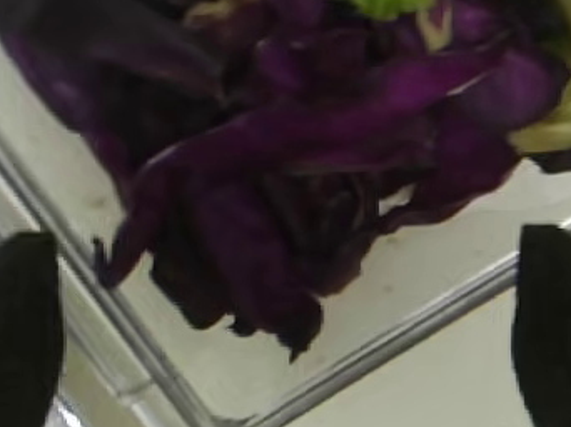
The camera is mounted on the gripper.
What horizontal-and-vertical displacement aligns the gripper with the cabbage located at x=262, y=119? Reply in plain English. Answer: In the wrist camera view, aligning the jaws with the cabbage located at x=262, y=119 takes a move of 0.4 cm left and 0.6 cm up.
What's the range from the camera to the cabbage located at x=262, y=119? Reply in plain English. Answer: In camera coordinates, the cabbage located at x=262, y=119 has a depth of 16.6 cm.
